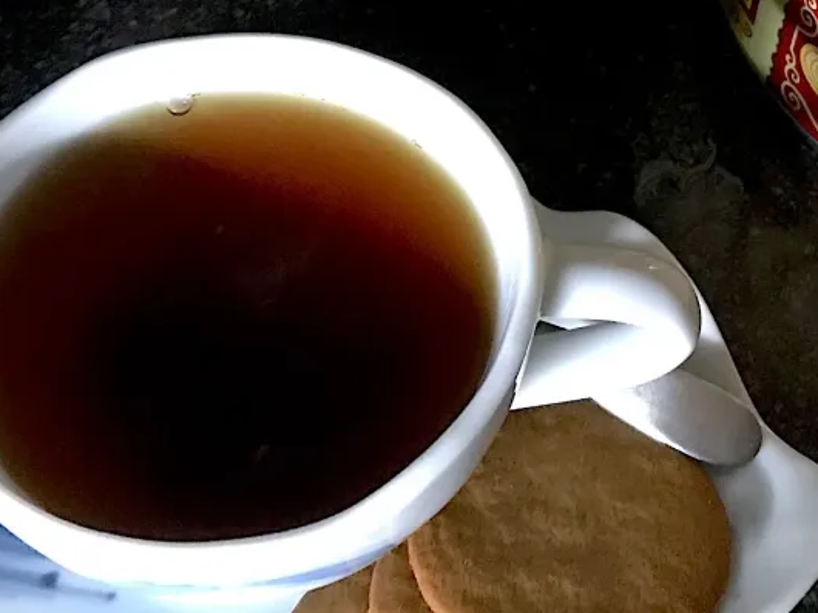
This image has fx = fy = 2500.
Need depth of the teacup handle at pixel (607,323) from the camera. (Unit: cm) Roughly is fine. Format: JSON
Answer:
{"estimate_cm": 44}
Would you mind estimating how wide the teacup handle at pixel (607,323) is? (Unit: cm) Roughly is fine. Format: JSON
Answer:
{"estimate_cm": 3}
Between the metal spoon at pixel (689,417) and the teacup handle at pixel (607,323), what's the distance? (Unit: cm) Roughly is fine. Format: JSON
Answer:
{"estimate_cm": 3}
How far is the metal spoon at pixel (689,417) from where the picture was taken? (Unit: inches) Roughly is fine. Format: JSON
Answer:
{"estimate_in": 18}
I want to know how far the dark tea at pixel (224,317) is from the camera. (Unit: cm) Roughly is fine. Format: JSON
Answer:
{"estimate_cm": 44}
